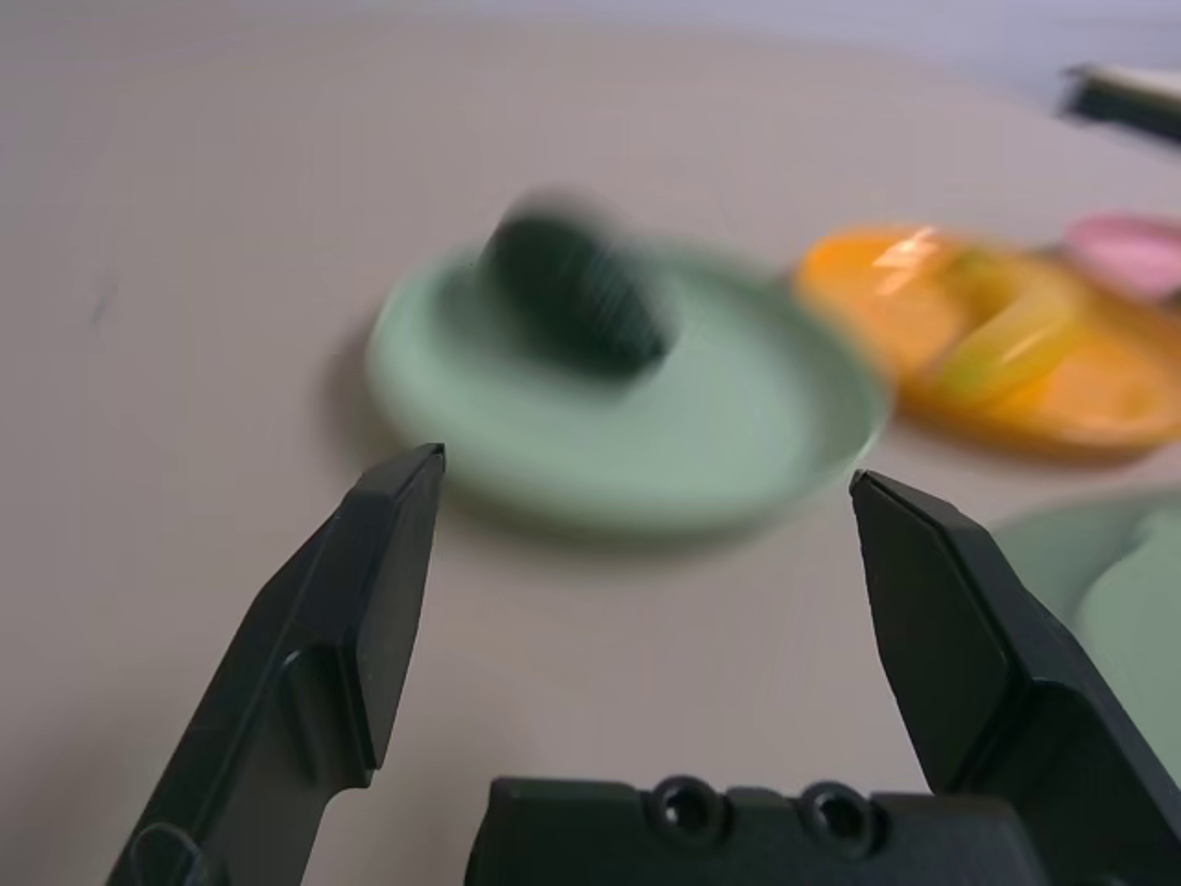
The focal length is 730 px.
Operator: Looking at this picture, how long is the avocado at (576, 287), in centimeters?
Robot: about 8cm
